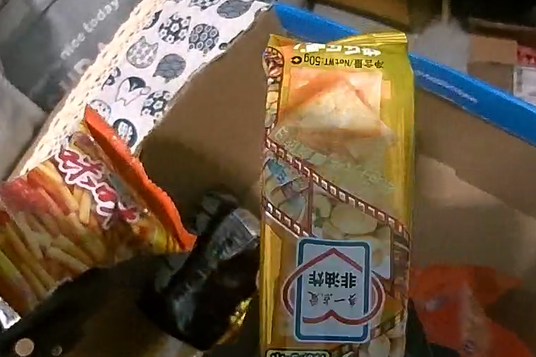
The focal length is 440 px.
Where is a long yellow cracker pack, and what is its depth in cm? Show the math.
Pixel: (336, 174)
Endpoints: (262, 346), (403, 349)
Size in the image = √((403 − 262)² + (349 − 346)²) = 141 px
True size ≈ 3.2 cm
Depth = focal length × true size ÷ size in the image = 440 × 3.2 ÷ 141 = 10.0 cm
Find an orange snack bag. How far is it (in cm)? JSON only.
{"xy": [85, 209], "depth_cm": 13.9}
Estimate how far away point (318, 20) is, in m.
0.24
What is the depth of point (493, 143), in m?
0.23
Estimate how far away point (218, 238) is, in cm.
25.0
